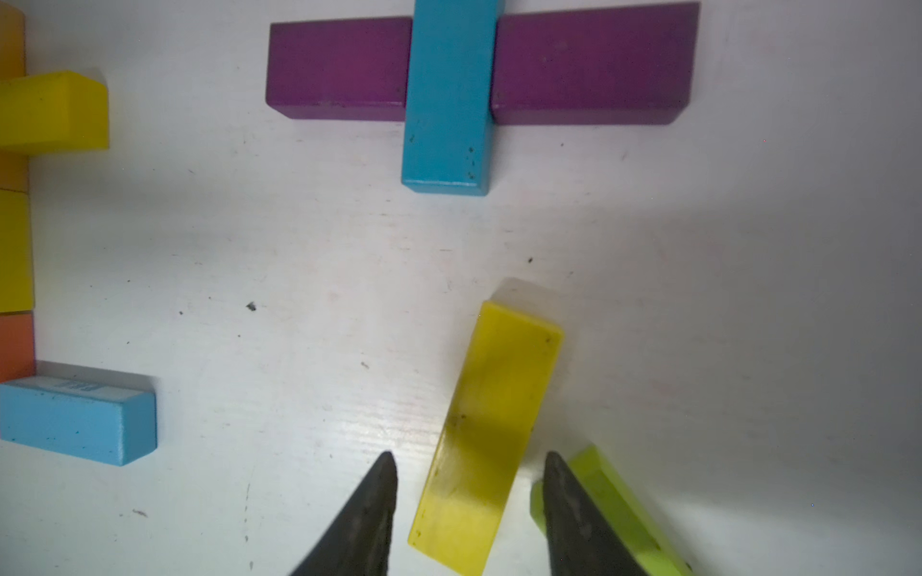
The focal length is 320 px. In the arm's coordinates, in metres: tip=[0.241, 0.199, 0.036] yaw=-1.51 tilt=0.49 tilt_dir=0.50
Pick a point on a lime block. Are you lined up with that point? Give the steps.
Lime block: at (613, 494)
Where the gripper would land: (475, 441)
Offset right in the image ≈ 0.044 m
Offset up in the image ≈ -0.011 m
Image right, in the arm's axes = (cos(yaw), sin(yaw)) = (cos(-1.51), sin(-1.51)) = (0.061, -0.998)
Image up, in the arm's axes = (-sin(yaw), cos(yaw)) = (0.998, 0.061)
Move = offset right × image right + offset up × image up = 0.044 × (0.061, -0.998) + (-0.011) × (0.998, 0.061) = (-0.008, -0.045) m
New position = tip + move = (0.241, 0.199) + (-0.008, -0.045) = (0.233, 0.154) m
Distance to move = √((-0.008)² + (-0.045)²) = 0.046 m
Lined up (within 0.02 m)? 0.046 ≥ 0.02, so no
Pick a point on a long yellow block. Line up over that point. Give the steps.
Long yellow block: at (513, 360)
Where the gripper would land: (475, 441)
Offset right in the image ≈ 0.013 m
Offset up in the image ≈ 0.026 m
Image right, in the arm's axes = (cos(yaw), sin(yaw)) = (cos(-1.51), sin(-1.51)) = (0.061, -0.998)
Image up, in the arm's axes = (-sin(yaw), cos(yaw)) = (0.998, 0.061)
Move = offset right × image right + offset up × image up = 0.013 × (0.061, -0.998) + 0.026 × (0.998, 0.061) = (0.027, -0.011) m
New position = tip + move = (0.241, 0.199) + (0.027, -0.011) = (0.268, 0.188) m
Distance to move = √(0.027² + (-0.011)²) = 0.029 m
Lined up before moving (within 0.02 m)? 0.029 ≥ 0.02, so no
